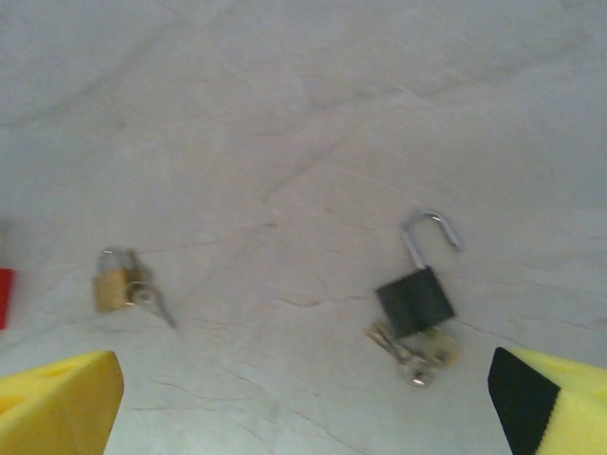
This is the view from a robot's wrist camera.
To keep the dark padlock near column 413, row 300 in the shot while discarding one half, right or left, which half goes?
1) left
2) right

1) left

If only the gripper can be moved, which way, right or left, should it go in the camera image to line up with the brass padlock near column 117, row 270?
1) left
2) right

1) left

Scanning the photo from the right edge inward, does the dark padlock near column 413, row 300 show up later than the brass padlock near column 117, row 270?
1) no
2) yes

1) no

